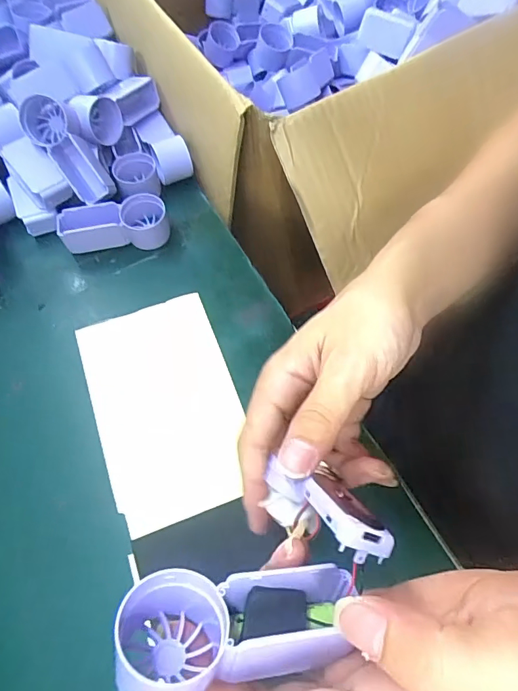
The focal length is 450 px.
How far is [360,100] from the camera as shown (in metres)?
0.345

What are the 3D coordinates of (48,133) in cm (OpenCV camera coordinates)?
(-18.8, -18.9, 40.4)

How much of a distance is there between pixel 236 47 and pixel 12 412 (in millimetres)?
529

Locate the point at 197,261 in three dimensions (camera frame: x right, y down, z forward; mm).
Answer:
(-56, -77, 414)

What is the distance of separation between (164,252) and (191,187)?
0.079 m

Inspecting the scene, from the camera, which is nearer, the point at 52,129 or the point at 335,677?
the point at 335,677

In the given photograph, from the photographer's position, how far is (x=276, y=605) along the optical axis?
0.183m

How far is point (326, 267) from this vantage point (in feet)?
1.243

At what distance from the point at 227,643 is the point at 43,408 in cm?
26.2

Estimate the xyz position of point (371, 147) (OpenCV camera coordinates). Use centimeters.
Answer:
(8.8, -15.5, 35.6)

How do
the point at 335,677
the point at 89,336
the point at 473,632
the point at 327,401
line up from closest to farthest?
the point at 473,632, the point at 335,677, the point at 327,401, the point at 89,336

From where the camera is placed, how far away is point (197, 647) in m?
0.181

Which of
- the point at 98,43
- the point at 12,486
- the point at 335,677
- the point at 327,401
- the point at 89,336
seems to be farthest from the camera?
the point at 98,43

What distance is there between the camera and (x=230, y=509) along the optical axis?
1.035 ft

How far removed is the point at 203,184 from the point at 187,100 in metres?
0.076

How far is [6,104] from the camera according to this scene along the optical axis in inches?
15.41

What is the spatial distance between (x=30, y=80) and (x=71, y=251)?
0.536ft

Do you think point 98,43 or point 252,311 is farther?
point 98,43

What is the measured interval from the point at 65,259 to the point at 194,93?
0.606 feet

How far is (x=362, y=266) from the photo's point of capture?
0.386 metres

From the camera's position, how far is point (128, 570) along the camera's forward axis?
30.3cm

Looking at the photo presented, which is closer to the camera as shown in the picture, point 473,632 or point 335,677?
point 473,632

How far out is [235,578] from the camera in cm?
17.7
